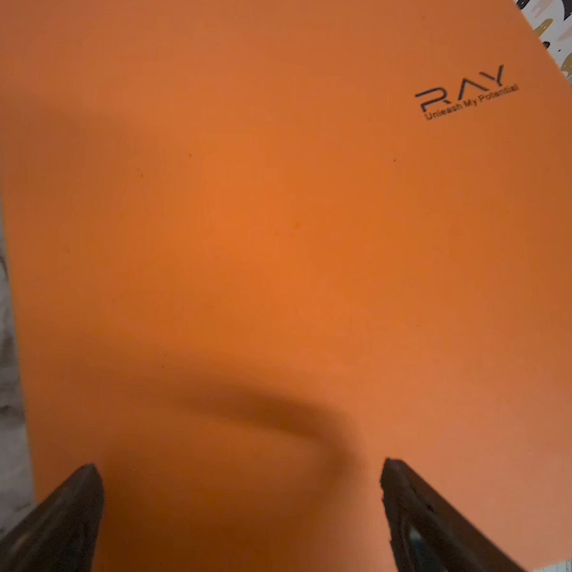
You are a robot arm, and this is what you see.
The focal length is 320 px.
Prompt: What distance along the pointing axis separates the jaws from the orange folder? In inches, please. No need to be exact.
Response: 2 inches.

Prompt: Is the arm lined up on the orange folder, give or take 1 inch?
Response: No.

